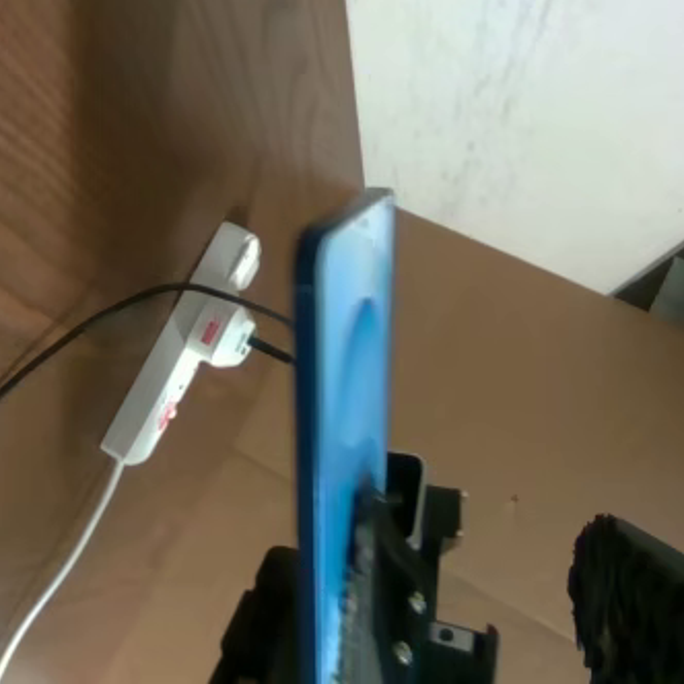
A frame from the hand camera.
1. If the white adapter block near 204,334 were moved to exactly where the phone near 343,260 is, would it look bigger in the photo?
Yes.
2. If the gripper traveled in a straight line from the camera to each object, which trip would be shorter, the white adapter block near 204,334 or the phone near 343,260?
The phone.
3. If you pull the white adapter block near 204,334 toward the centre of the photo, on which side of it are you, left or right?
Right.
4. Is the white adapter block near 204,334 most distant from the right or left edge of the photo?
Right.
